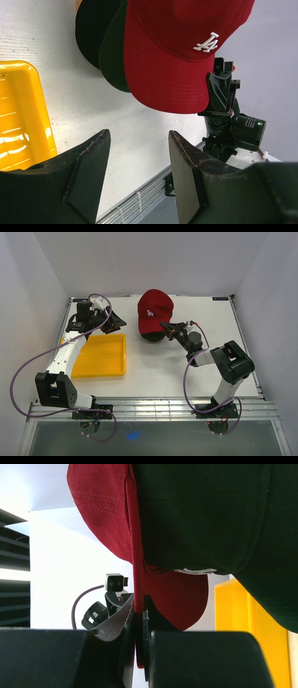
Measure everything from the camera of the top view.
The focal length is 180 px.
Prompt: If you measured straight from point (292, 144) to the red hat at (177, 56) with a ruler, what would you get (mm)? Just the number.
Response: 722

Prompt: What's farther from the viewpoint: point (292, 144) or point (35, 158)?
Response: point (292, 144)

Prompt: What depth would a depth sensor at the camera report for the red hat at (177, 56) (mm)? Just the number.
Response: 239

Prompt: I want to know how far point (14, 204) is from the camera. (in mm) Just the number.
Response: 47

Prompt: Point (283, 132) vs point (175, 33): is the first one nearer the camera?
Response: no

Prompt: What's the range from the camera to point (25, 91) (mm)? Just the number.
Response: 244

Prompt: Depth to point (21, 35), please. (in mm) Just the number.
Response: 267

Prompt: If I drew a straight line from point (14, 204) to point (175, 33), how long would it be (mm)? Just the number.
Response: 218

